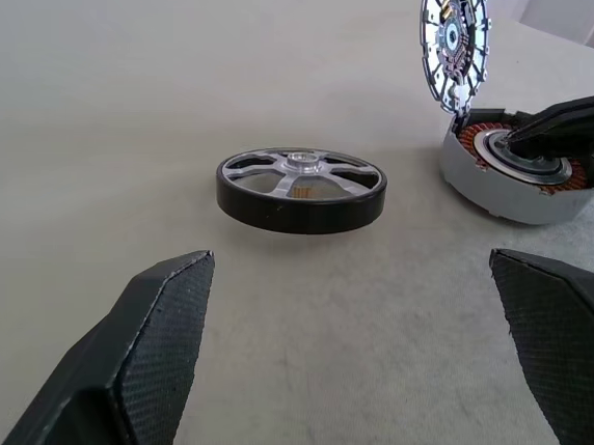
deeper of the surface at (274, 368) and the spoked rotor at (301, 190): the spoked rotor at (301, 190)
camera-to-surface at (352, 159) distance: 9 inches
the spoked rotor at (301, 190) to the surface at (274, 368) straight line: 3 inches
